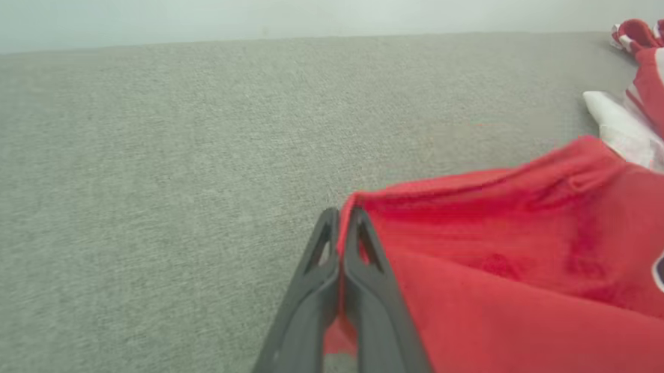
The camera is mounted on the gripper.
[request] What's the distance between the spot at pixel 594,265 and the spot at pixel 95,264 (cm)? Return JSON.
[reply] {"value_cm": 23.6}
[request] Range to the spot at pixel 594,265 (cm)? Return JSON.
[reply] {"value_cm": 17.8}
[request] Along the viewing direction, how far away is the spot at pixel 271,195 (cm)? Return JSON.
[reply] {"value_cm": 19.0}
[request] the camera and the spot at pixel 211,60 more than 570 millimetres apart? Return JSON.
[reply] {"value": false}
